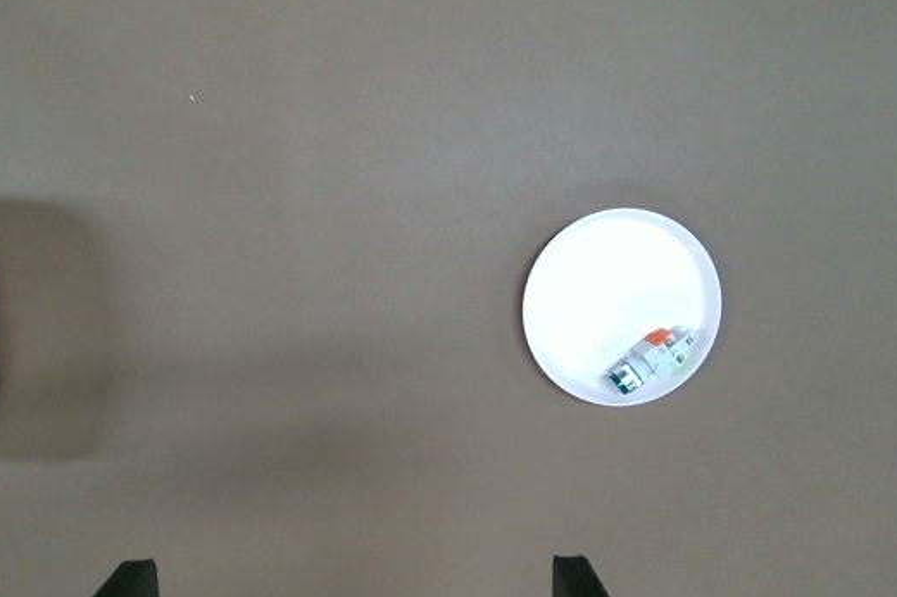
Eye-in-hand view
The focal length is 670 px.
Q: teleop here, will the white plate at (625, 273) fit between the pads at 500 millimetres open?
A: Yes
